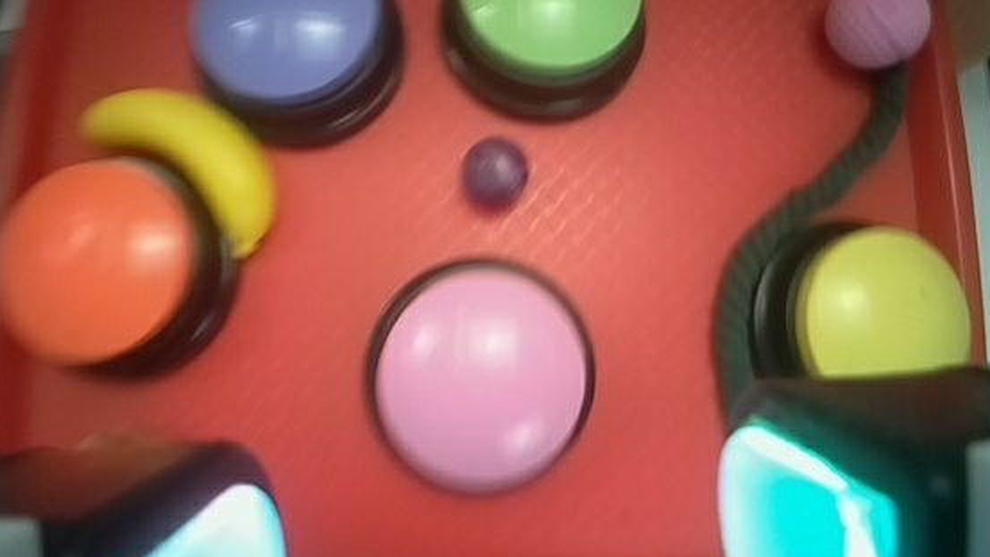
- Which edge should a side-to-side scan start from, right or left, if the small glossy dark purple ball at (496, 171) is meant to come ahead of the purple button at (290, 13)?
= right
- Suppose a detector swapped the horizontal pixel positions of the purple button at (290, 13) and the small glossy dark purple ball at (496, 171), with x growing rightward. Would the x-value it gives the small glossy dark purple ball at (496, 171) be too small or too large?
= too small
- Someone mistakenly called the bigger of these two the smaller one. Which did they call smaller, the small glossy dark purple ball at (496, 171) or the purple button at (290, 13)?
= the purple button
